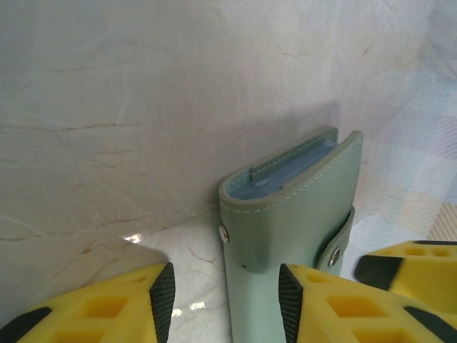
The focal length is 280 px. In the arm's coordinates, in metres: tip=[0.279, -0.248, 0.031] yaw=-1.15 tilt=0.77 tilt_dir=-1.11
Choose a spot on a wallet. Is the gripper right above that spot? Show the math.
Wallet: at (288, 211)
Spot straight below the gripper: (200, 258)
Gap right in the picture ≈ 0.019 m
Gap up in the picture ≈ 0.021 m
Picture right, in the arm's axes = (cos(yaw), sin(yaw)) = (cos(-1.15), sin(-1.15)) = (0.408, -0.913)
Picture up, in the arm's axes = (-sin(yaw), cos(yaw)) = (0.913, 0.408)
Move = gap right * picture right + gap up * picture up = 0.019 * (0.408, -0.913) + 0.021 * (0.913, 0.408) = (0.027, -0.009) m
Target = tip + move = (0.279, -0.248) + (0.027, -0.009) = (0.306, -0.257) m
Distance to move = sqrt(0.027^2 + (-0.009)^2) = 0.028 m
Lined up (within 0.02 m)? 0.028 >= 0.02, so no
